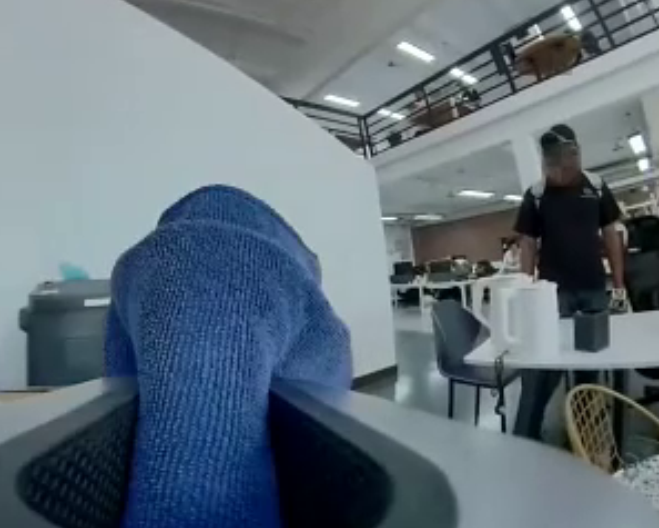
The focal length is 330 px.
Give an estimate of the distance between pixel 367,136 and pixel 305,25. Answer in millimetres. 2901 millimetres
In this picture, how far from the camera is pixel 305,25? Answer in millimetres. 6042 millimetres
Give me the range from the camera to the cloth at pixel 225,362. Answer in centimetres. 8.0 centimetres
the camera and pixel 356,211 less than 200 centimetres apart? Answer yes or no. no
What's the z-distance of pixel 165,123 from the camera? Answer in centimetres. 198.0 centimetres
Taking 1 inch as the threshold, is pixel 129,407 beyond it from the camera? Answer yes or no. yes
